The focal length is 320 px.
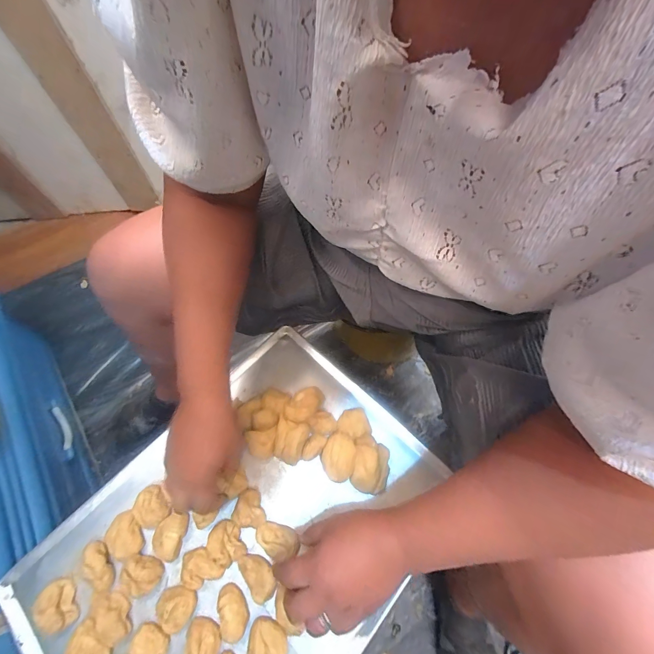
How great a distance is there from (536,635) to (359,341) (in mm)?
602

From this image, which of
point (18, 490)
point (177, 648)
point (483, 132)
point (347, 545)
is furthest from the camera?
point (18, 490)

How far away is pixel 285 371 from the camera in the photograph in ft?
1.587

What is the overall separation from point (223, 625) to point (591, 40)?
508 mm

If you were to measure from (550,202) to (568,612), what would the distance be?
313 millimetres

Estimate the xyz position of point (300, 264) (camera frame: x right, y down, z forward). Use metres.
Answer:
(-0.036, -0.081, 0.406)

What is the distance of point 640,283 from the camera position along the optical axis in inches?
5.73

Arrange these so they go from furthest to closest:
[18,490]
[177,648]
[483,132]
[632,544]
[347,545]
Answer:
[18,490] → [177,648] → [347,545] → [632,544] → [483,132]

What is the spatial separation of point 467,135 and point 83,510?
53.5 cm

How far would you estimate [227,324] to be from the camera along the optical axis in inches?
13.29

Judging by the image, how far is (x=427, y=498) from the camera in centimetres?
30.5

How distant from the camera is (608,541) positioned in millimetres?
227

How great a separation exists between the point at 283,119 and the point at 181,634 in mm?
509

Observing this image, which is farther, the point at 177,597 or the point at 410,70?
the point at 177,597

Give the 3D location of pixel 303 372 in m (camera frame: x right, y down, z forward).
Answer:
(-0.036, 0.066, 0.483)

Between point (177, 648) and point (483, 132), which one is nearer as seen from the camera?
point (483, 132)

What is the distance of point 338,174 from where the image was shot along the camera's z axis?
198mm

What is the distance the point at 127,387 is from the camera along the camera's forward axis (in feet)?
2.556

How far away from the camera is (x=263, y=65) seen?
0.188m

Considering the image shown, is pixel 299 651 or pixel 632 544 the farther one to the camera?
pixel 299 651

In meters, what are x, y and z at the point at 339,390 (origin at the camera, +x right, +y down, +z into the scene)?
(0.015, 0.090, 0.475)

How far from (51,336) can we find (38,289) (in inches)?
7.26

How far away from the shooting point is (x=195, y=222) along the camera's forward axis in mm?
301
